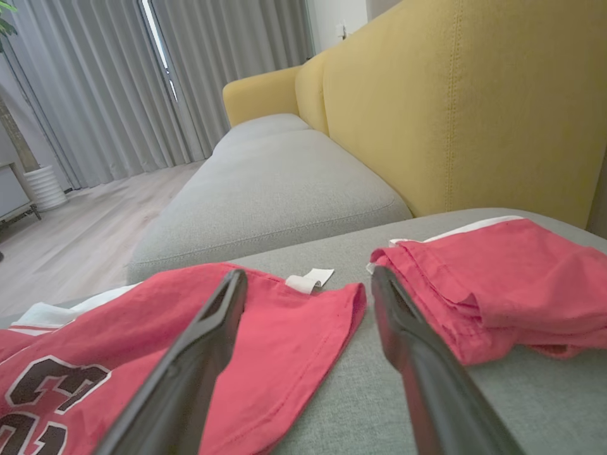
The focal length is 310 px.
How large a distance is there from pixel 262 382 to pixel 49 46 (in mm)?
4128

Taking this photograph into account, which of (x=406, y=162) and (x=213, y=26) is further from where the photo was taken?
(x=213, y=26)

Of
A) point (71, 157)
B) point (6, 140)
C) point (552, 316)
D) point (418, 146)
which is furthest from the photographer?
point (71, 157)

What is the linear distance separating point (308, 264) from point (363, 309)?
0.369ft

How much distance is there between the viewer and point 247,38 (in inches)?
125.34

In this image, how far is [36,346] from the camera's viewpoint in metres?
0.212

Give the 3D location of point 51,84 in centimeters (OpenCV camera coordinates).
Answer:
(-249.9, -141.7, 312.3)

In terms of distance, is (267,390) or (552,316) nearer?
(552,316)

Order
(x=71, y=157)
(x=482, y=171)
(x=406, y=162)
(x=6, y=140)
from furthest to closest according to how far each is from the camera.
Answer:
(x=71, y=157) > (x=6, y=140) > (x=406, y=162) > (x=482, y=171)

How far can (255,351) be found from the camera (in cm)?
22.3

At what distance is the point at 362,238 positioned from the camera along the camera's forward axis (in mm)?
392

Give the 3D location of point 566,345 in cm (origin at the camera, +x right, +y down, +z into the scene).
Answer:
(15.7, 7.0, 17.5)

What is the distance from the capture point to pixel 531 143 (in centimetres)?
48.0

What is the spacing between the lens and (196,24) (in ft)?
10.149

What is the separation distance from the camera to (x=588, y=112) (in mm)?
470

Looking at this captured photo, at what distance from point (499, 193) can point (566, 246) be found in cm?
27.8

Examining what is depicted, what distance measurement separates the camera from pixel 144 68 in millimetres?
3179

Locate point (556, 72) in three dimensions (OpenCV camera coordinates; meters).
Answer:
(0.358, -0.219, 0.442)

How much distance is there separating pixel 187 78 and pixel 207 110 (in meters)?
0.350

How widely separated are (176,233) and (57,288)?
1110 millimetres

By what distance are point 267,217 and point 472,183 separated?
350mm

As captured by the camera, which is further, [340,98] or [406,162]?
[340,98]

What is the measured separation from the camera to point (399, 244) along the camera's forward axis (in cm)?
27.7
